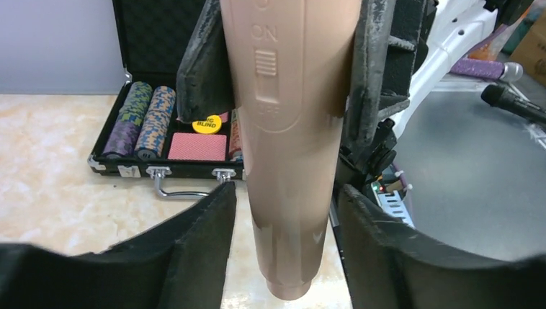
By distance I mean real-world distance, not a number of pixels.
the spot at (x=141, y=6) / the spot at (x=251, y=16) distance:
55.8 centimetres
the spot at (x=45, y=214) / the spot at (x=301, y=191) distance:
47.5 centimetres
the spot at (x=498, y=119) / the spot at (x=493, y=109) distance:
3.6 centimetres
camera-nearest of the spot at (x=45, y=214) and the spot at (x=498, y=119):
the spot at (x=45, y=214)
the spot at (x=493, y=109) depth (from camera):
71.6 centimetres
the spot at (x=268, y=103) distance from lens:
8.1 centimetres
